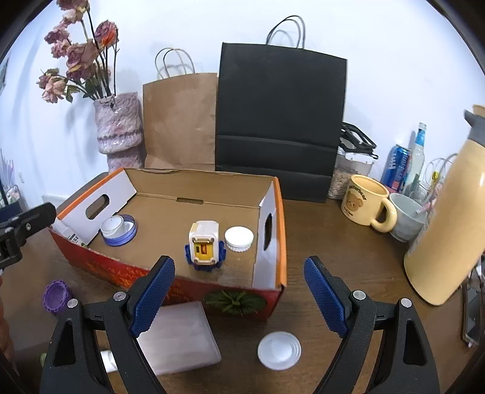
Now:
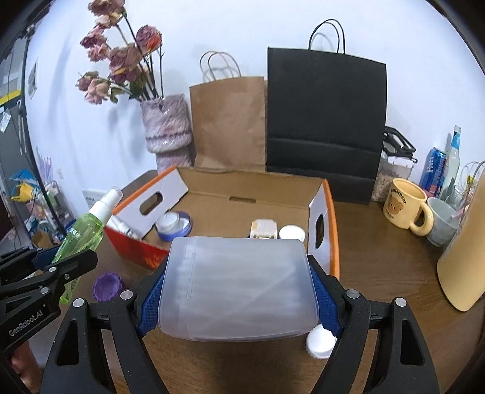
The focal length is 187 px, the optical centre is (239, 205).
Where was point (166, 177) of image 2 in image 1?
[113, 179]
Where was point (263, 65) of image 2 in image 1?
[217, 62]
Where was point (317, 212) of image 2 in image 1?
[266, 212]
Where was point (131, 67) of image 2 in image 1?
[86, 64]
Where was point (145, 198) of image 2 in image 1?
[91, 201]
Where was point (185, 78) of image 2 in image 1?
[140, 75]
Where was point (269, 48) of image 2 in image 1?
[223, 44]
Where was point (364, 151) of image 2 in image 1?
[320, 147]
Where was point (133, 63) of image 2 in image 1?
[89, 60]
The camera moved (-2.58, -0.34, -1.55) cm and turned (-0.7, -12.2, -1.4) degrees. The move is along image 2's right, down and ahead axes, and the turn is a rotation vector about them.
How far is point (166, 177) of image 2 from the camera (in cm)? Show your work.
Match in image 1: (113, 179)
Lens distortion: too large to triangulate
Estimated depth ≈ 37.2 cm
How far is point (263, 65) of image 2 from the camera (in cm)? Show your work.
Match in image 1: (217, 62)
Lens distortion: too large to triangulate
Estimated depth ≈ 36.1 cm
